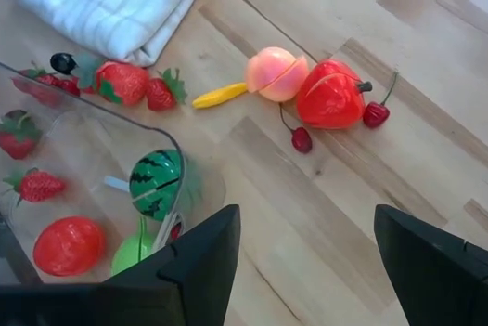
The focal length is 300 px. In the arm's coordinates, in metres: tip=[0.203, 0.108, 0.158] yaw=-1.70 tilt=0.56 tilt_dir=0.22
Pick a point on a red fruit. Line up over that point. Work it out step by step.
Red fruit: pixel (330, 95)
Spot straight below the gripper: (338, 215)
Offset right in the picture ~ -0.001 m
Offset up in the picture ~ 0.097 m
Picture right, in the arm's axes = (cos(yaw), sin(yaw)) = (cos(-1.70), sin(-1.70)) = (-0.129, -0.992)
Picture up, in the arm's axes = (-sin(yaw), cos(yaw)) = (0.992, -0.129)
Move = offset right * picture right + offset up * picture up = -0.001 * (-0.129, -0.992) + 0.097 * (0.992, -0.129) = (0.096, -0.012) m
New position = tip + move = (0.203, 0.108) + (0.096, -0.012) = (0.299, 0.096) m
Length of the move = sqrt(0.096**2 + (-0.012)**2) = 0.097 m
Already lined up (within 0.02 m)? 0.097 >= 0.02, so no
